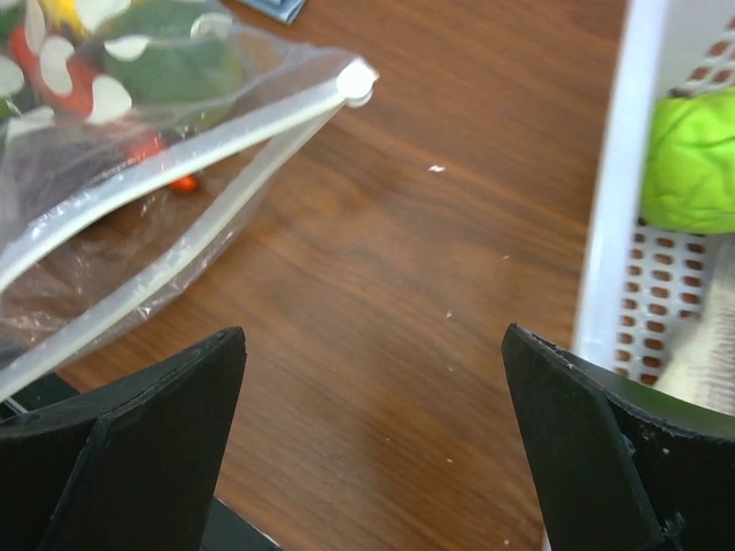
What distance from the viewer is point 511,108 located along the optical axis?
0.904 feet

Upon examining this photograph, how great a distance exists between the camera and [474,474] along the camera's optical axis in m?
0.238

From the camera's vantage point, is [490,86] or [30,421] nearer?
[30,421]

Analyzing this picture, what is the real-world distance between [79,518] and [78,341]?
0.202 meters

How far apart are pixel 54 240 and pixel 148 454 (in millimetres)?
126

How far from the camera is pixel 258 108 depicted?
20.9 cm

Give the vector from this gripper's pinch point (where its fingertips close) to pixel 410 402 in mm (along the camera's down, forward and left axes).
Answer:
(48, 99, -20)

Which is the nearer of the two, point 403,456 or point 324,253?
point 403,456

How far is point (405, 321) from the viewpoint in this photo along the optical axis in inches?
10.10

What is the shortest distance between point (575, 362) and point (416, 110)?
0.214 meters

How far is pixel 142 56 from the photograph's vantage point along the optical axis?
0.720 ft

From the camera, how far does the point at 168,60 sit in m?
0.222

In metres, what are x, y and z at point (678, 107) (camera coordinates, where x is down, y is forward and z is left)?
(-0.078, 0.198, -0.134)

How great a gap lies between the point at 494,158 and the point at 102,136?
0.210 meters

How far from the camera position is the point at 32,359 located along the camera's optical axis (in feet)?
0.768

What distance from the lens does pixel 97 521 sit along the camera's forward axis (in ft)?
0.236

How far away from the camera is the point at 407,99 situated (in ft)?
0.926

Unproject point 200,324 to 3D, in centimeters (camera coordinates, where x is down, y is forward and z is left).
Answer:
(2.5, 26.6, 10.4)

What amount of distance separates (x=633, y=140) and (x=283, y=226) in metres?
0.188

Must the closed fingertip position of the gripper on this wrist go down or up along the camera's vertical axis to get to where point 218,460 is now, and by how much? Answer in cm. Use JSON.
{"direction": "down", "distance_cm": 3.2}

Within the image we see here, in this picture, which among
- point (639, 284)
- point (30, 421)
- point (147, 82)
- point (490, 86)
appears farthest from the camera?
point (490, 86)

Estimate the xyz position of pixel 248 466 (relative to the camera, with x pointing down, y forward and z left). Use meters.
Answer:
(0.102, 0.249, 0.071)

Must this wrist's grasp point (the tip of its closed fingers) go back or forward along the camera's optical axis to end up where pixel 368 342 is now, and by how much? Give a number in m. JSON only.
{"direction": "forward", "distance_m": 0.107}

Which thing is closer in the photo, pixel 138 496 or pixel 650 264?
pixel 138 496

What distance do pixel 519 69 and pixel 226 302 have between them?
0.230 metres

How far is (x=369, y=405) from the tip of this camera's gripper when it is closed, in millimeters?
112

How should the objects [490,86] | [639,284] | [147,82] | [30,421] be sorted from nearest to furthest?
[30,421], [147,82], [639,284], [490,86]
